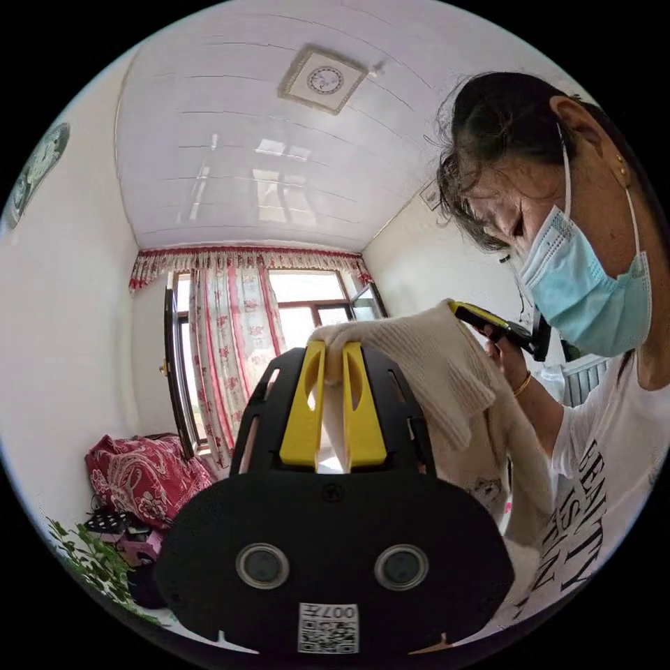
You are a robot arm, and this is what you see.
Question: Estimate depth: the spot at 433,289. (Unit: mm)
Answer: 2330 millimetres

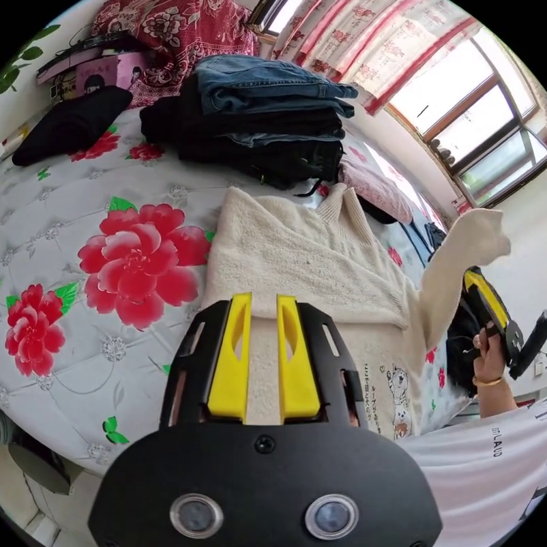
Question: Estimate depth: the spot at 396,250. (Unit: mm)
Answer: 603 millimetres

